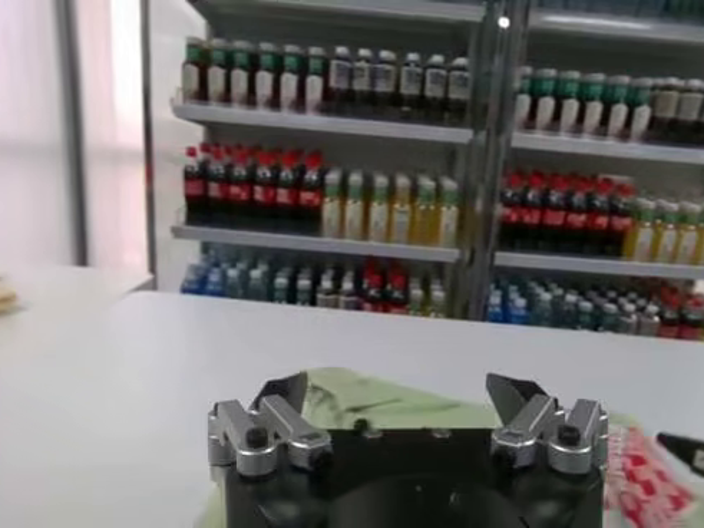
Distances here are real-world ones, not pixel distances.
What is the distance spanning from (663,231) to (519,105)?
0.590 meters

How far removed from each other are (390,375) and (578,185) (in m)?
1.194

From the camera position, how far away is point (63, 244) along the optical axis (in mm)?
2048

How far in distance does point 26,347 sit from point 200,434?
25.1cm

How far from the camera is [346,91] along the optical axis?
136.7cm

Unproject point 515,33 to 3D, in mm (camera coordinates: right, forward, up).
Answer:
(429, 1216, 603)

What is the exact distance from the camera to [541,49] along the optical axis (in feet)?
4.890

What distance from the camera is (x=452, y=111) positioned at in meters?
1.397

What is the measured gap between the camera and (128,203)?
207.4 cm

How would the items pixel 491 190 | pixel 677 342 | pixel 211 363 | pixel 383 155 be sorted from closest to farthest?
1. pixel 211 363
2. pixel 677 342
3. pixel 491 190
4. pixel 383 155

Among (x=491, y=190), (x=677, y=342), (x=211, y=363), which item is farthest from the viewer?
(x=491, y=190)

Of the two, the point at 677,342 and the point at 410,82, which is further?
the point at 410,82

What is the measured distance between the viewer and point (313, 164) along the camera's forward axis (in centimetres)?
142.3

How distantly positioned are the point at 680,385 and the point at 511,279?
1119 millimetres

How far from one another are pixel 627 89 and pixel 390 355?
126.6 cm

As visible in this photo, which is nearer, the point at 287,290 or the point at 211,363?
the point at 211,363

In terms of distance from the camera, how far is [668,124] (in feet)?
4.495

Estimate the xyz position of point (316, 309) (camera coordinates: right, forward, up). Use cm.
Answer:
(-5.0, 67.0, -6.4)

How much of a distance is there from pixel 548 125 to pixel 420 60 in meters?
0.426

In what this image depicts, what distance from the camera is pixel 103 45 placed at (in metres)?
1.918

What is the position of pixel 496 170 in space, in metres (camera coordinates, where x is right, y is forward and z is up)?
(0.400, 1.285, 0.258)

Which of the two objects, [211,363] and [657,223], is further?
[657,223]

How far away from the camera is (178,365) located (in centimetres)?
50.1
